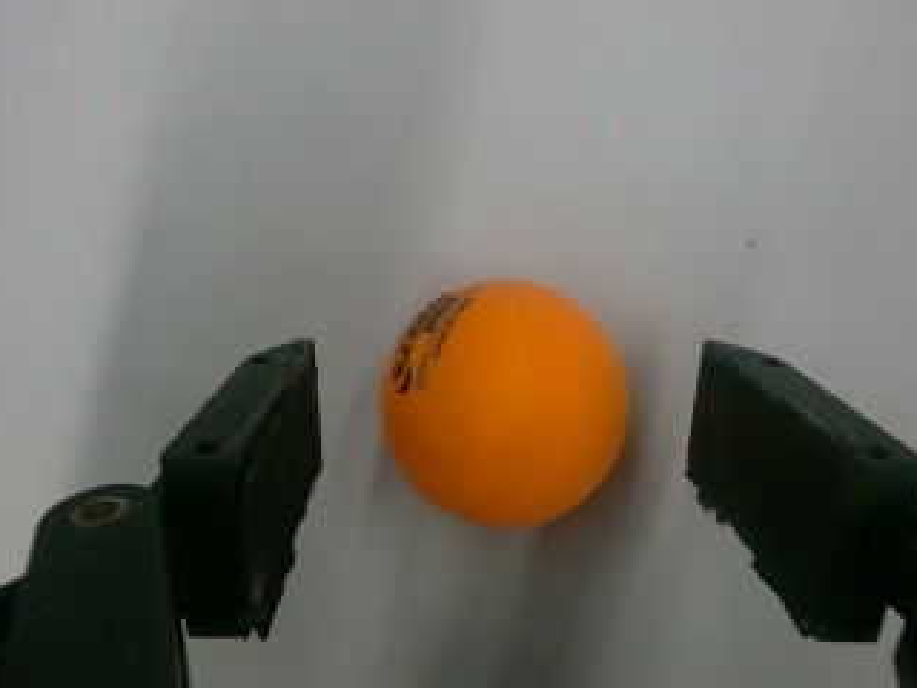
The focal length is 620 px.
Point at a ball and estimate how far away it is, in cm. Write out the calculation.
Position in the image: (505, 399)
Endpoints: (382, 404), (626, 404)
Size in pixels = 626 - 382 = 244 px
Actual size ≈ 3.8 cm
Depth = focal length × actual size / size in pixels = 620 × 3.8 / 244 = 9.7 cm
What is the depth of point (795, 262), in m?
0.119
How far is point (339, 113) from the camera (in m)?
0.132
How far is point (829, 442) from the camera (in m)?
0.067
